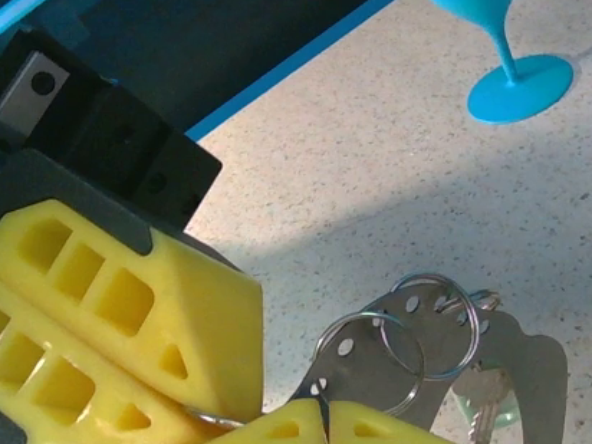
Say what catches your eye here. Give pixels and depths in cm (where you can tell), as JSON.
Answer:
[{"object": "keyring", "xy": [394, 354]}, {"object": "small key", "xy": [486, 411]}, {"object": "flat metal plate", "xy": [536, 377], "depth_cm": 13.8}]

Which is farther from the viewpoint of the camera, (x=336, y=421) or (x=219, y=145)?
(x=219, y=145)

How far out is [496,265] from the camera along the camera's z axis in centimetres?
30.5

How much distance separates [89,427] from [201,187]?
0.285ft

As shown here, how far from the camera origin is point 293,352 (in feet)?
1.126

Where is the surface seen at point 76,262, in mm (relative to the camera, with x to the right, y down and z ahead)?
(-43, 8, 114)

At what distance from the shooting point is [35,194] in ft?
0.386

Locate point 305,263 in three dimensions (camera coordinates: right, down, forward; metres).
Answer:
(0.007, 0.029, 0.394)

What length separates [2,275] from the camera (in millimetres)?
115

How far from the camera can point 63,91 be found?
149 millimetres

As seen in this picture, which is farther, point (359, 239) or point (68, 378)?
point (359, 239)

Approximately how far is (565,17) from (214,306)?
0.427 metres

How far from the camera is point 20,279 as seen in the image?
0.114m

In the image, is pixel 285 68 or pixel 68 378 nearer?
pixel 68 378

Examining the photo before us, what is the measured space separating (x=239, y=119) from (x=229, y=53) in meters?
0.109

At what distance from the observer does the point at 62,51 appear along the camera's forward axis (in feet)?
0.480

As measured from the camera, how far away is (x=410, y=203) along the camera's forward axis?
0.378 metres
